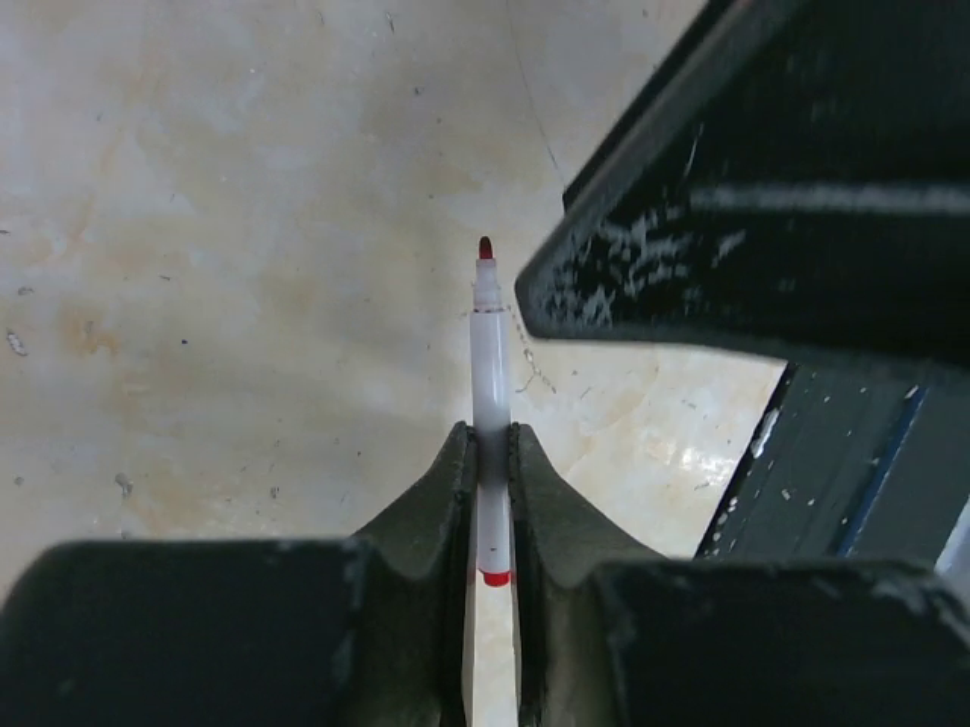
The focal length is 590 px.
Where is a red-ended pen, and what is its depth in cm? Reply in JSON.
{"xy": [490, 359], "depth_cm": 14.0}
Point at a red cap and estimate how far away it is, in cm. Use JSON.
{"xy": [493, 579], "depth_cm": 14.8}
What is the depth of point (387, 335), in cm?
16.8
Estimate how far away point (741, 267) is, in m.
0.078
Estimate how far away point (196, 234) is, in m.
0.148
